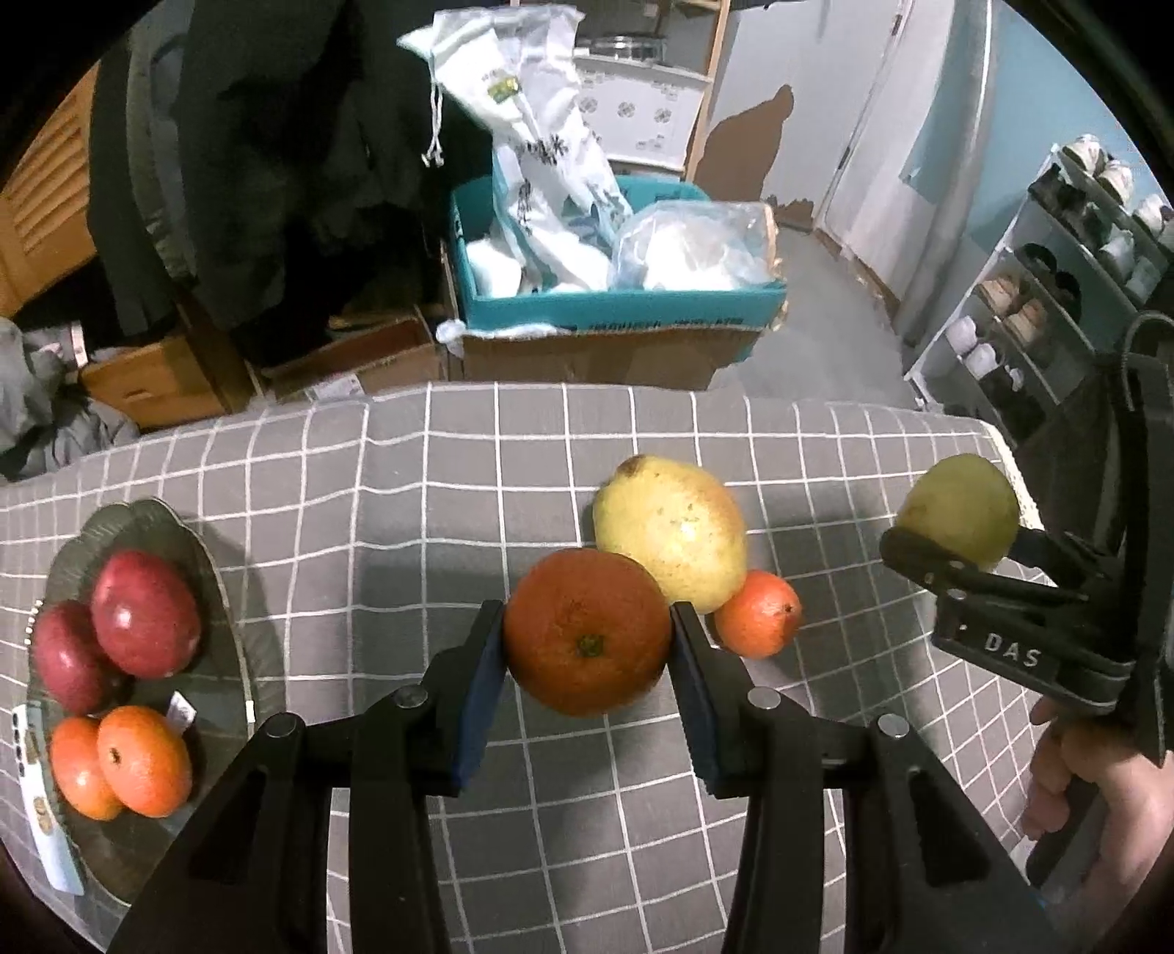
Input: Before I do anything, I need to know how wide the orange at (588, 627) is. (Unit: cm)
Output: That'd be about 4.0 centimetres.
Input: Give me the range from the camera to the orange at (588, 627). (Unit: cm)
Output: Roughly 9.5 centimetres.
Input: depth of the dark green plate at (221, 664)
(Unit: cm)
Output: Depth: 17.3 centimetres.
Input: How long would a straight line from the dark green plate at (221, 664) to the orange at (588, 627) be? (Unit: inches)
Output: Around 8.7 inches.
